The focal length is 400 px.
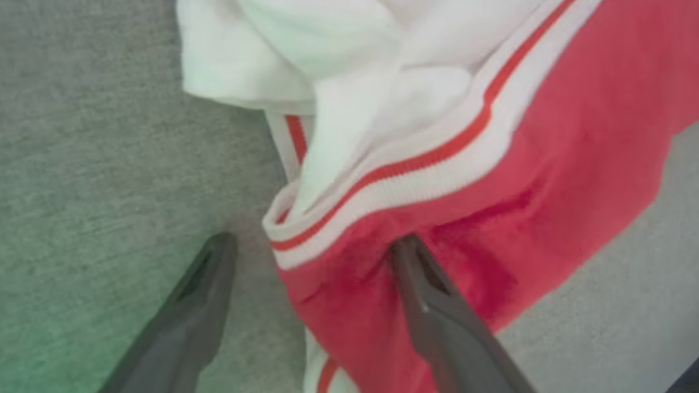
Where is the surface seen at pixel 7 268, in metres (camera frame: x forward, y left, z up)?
(0.093, 0.086, -0.018)

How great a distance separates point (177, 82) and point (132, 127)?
0.018m

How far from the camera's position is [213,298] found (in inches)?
3.31

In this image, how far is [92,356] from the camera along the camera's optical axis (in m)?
0.102

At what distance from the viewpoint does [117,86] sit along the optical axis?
10.2 cm

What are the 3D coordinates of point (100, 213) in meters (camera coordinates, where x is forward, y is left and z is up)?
(0.101, 0.066, -0.005)

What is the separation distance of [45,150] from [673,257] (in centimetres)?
27.3

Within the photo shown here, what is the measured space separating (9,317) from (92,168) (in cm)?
4.2

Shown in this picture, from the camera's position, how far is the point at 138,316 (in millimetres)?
106

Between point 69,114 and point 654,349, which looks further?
point 654,349

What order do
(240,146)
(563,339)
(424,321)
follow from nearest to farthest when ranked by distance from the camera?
(424,321), (240,146), (563,339)

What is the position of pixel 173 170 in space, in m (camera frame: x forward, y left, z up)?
(0.108, 0.049, 0.007)

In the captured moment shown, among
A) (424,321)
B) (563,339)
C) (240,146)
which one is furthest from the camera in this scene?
(563,339)

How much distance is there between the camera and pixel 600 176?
0.486 ft

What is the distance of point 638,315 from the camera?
20.3cm

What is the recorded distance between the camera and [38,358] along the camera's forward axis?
3.81 inches

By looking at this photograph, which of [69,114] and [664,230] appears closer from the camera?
[69,114]

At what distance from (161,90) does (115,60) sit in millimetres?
14

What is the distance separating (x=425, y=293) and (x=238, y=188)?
61mm

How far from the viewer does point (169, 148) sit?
107 millimetres

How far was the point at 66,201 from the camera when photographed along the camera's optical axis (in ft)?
0.322

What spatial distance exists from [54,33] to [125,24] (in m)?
0.018
